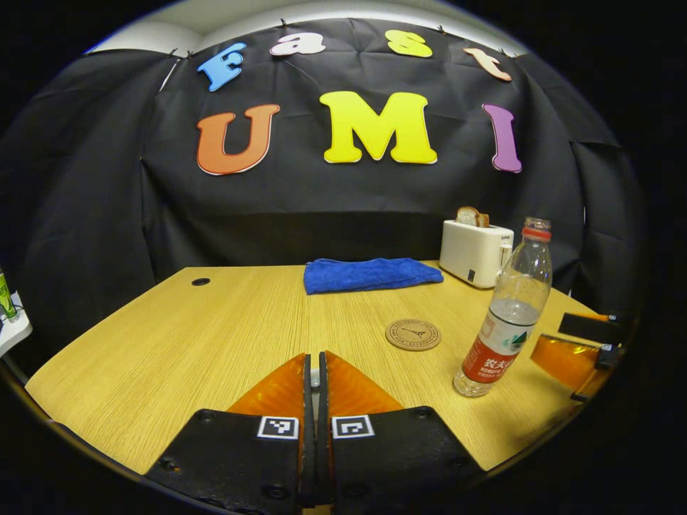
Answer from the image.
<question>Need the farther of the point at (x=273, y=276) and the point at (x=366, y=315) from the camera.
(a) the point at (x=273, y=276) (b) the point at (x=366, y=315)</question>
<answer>(a) the point at (x=273, y=276)</answer>
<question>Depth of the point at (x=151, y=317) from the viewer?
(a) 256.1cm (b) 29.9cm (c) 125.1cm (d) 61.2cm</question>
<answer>(b) 29.9cm</answer>
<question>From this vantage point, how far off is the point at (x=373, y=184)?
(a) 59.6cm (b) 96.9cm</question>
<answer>(a) 59.6cm</answer>
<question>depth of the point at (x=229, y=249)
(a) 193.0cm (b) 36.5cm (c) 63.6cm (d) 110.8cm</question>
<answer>(c) 63.6cm</answer>
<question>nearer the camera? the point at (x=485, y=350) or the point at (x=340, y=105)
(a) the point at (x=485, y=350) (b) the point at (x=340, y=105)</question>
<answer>(a) the point at (x=485, y=350)</answer>
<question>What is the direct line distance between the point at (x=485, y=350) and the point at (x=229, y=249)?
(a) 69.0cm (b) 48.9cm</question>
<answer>(a) 69.0cm</answer>
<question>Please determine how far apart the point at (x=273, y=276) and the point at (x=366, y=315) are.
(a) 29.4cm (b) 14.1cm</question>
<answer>(a) 29.4cm</answer>
